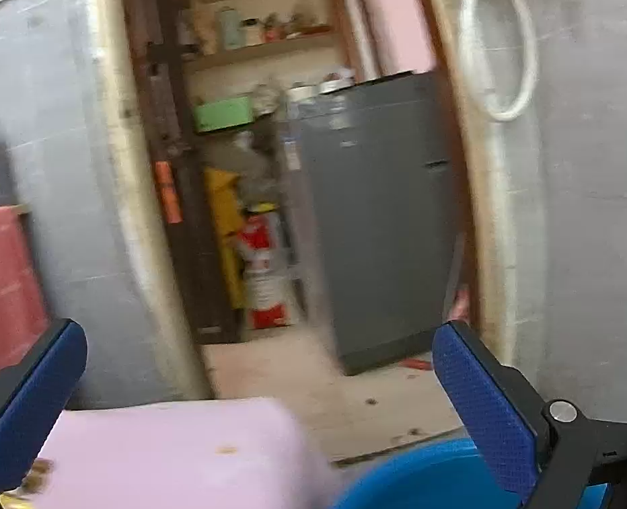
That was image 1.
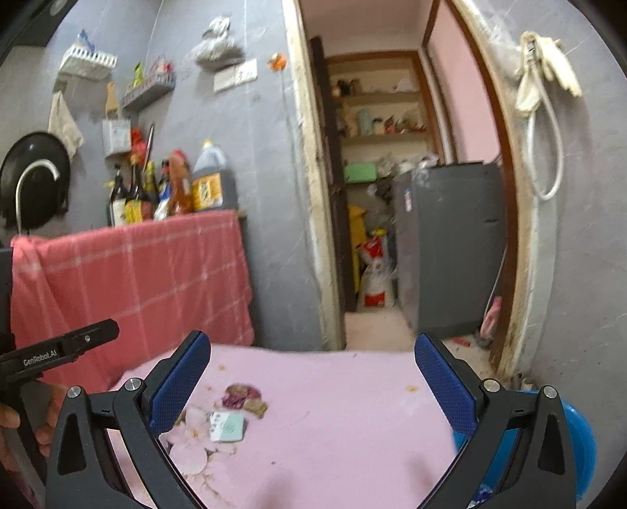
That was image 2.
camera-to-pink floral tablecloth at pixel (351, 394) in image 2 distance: 25 centimetres.
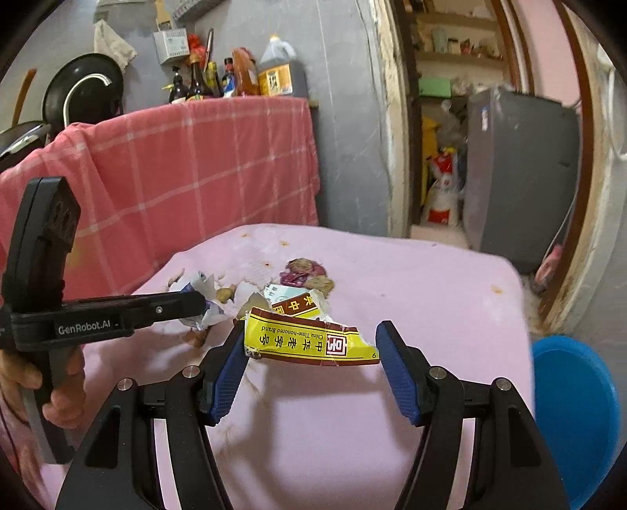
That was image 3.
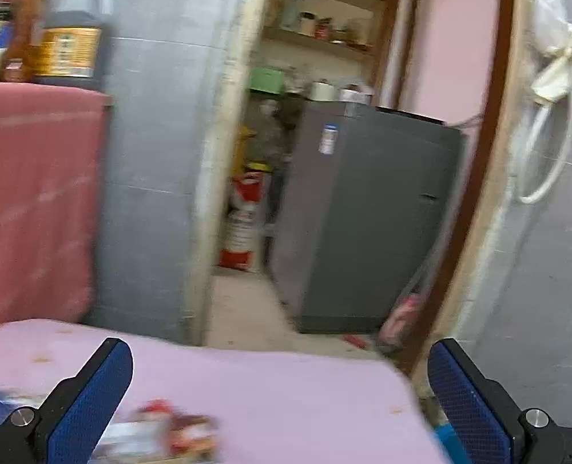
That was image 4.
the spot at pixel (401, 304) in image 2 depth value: 144 centimetres.
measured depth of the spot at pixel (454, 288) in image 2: 102 centimetres.
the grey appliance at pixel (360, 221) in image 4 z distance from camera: 117 centimetres.
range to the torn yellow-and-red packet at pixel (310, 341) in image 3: 10 centimetres.
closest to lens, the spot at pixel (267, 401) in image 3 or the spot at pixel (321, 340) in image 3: The spot at pixel (321, 340) in image 3.
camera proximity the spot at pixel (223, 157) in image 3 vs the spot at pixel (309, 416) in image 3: The spot at pixel (309, 416) in image 3.
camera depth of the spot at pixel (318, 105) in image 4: 127 centimetres.
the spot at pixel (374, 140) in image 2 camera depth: 182 centimetres.
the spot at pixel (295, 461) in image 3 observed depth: 10 centimetres.
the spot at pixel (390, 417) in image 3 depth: 11 centimetres.
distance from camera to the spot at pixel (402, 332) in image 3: 17 centimetres.
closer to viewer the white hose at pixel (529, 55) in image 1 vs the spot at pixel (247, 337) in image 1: The white hose at pixel (529, 55) in image 1.
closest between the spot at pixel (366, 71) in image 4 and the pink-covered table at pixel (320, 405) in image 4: The pink-covered table at pixel (320, 405) in image 4.
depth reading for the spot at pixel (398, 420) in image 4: 28 centimetres.
